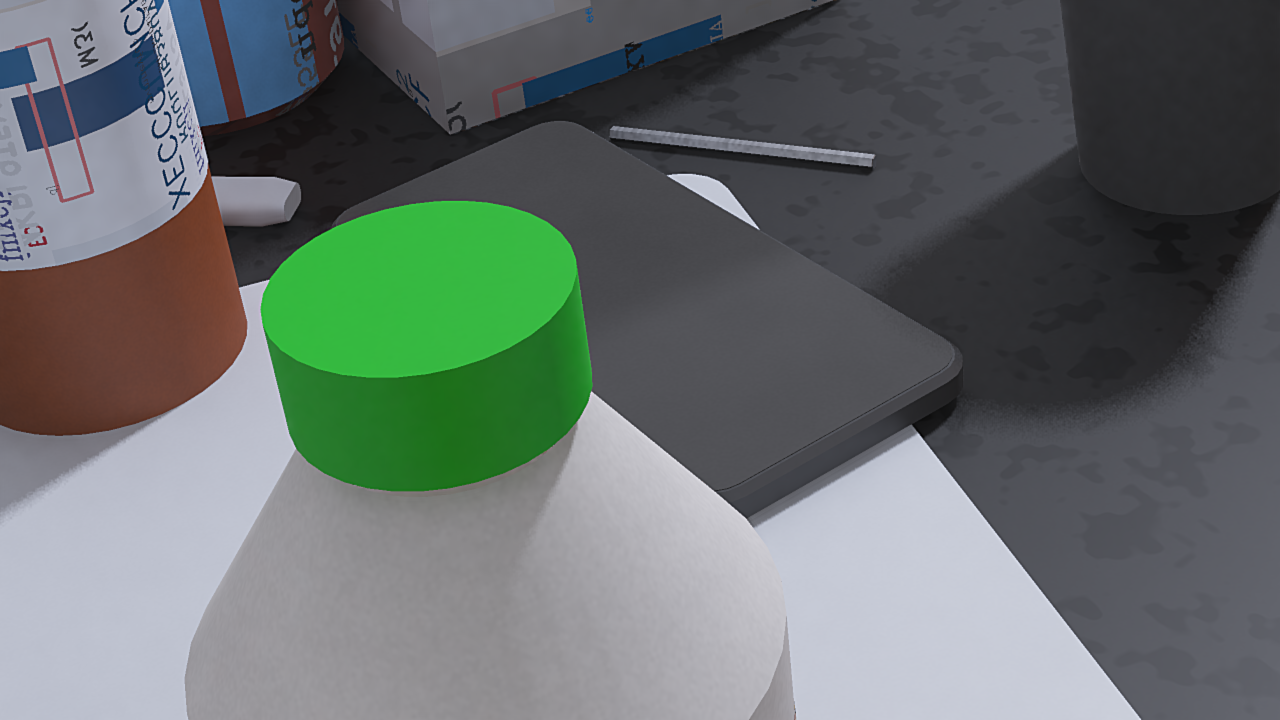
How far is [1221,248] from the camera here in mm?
455

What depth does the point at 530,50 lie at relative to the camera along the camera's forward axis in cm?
52.8

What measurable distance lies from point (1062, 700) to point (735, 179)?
18.2 centimetres

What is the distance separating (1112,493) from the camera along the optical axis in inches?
15.52

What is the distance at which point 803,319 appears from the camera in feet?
1.419

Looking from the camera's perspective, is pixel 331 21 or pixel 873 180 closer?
pixel 873 180

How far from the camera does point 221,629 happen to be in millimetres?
221

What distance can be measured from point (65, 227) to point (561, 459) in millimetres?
232

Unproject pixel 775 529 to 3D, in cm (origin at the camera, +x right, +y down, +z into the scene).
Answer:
(2.5, 3.1, 39.3)

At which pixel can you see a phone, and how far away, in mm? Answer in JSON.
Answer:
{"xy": [707, 317], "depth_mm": 437}

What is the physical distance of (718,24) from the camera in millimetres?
552

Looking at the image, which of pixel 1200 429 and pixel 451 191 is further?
pixel 451 191

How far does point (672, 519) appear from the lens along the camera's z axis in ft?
0.712

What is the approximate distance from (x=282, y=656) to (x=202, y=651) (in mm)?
18

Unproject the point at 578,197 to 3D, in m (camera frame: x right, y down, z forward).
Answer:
(-0.014, -0.036, 0.480)

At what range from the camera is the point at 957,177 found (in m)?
0.489

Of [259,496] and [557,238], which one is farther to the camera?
[259,496]

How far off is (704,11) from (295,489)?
0.354 metres
